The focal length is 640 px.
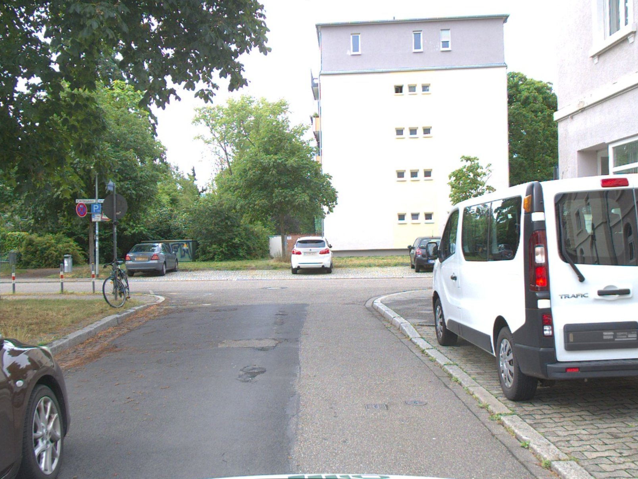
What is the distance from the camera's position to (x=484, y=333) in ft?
22.9

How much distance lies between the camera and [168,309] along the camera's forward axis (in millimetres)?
15556

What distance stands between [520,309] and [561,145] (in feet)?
33.4

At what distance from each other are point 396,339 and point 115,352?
14.2 feet

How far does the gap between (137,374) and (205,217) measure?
110ft

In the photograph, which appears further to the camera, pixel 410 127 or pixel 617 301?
pixel 410 127

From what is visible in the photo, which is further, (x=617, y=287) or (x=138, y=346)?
(x=138, y=346)

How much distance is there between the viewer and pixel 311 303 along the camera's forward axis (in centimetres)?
1546

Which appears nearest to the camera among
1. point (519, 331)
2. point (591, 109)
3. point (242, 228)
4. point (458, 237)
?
point (519, 331)

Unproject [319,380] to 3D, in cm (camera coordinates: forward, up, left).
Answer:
(721, -150, -1)

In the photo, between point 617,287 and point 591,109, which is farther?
point 591,109

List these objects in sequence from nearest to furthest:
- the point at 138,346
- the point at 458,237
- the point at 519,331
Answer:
the point at 519,331 → the point at 458,237 → the point at 138,346

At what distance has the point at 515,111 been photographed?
50804 millimetres

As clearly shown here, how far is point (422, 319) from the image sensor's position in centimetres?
1148

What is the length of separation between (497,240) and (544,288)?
4.32 ft

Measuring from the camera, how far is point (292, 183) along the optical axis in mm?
33329

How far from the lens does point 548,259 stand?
5387mm

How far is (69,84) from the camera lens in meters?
11.4

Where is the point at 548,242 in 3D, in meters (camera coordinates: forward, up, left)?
(5.37, -0.02, -1.90)

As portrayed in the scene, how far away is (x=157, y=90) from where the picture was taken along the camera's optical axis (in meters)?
10.7

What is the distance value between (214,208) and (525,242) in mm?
35579

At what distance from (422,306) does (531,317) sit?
8.24m

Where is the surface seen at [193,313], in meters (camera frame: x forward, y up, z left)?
(14.25, -1.56, 2.77)
